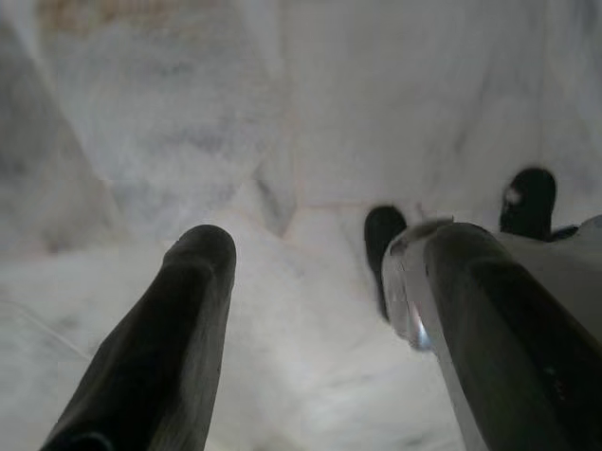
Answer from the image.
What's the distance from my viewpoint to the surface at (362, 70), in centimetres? 55.5cm.
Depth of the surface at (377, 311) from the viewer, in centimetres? Roughly 61.4cm.
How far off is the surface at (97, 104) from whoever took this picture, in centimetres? Looks like 56.9cm.
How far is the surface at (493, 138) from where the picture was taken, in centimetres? Approximately 56.4cm.
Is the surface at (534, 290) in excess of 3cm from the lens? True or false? True.
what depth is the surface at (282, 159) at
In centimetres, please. About 57.8cm.
